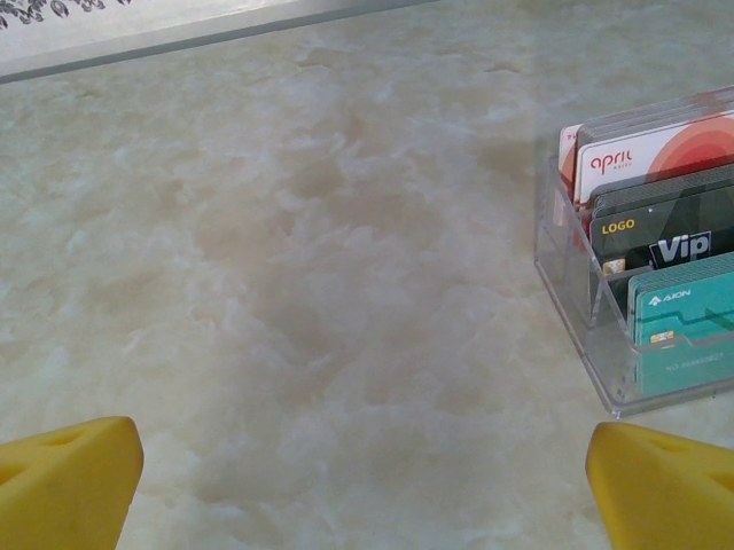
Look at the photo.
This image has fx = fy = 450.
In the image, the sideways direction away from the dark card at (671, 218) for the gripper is left.
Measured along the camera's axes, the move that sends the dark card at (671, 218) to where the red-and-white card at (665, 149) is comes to 0.1 cm to the left, 3.2 cm up and 0.2 cm forward.
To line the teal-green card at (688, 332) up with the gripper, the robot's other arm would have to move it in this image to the left.
